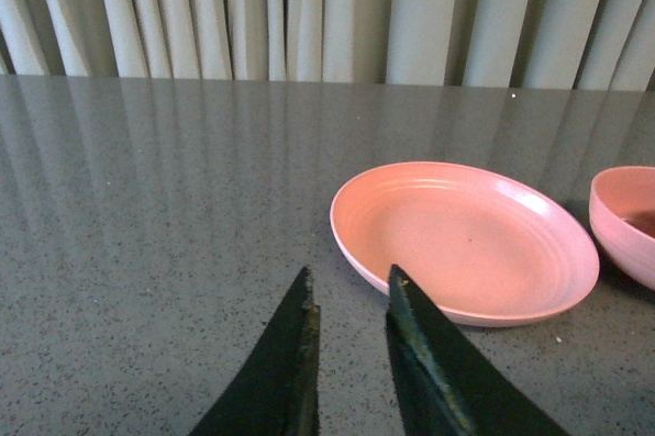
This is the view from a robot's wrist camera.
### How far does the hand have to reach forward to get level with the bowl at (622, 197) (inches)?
Around 9 inches to go.

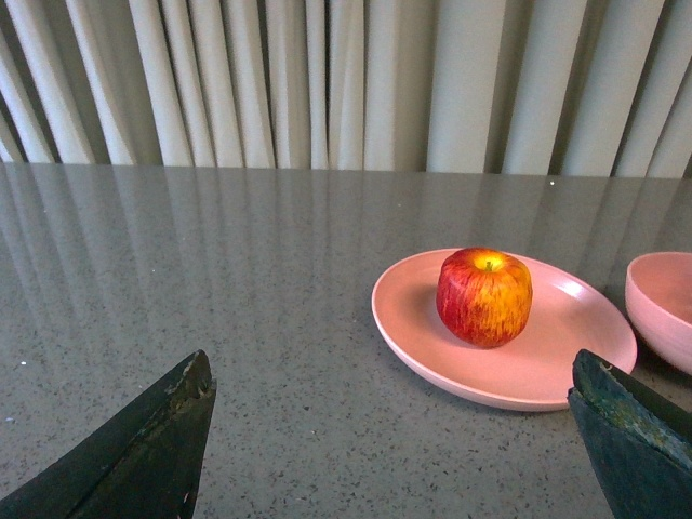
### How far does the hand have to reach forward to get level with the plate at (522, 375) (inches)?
Around 6 inches to go.

